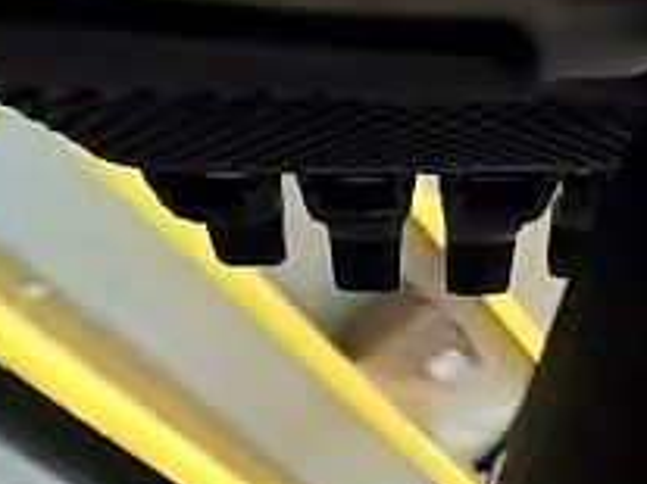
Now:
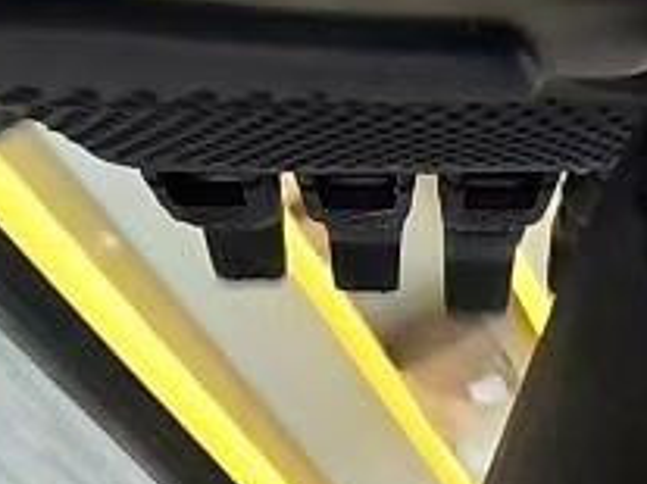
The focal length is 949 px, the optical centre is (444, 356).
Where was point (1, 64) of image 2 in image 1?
on the gripper
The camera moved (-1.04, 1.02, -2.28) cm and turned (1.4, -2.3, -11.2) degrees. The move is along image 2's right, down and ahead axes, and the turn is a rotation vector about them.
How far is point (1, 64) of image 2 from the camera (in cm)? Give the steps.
Match in image 1: it moves with the camera, so can't triangulate
Depth by eye ≈ 6.3 cm
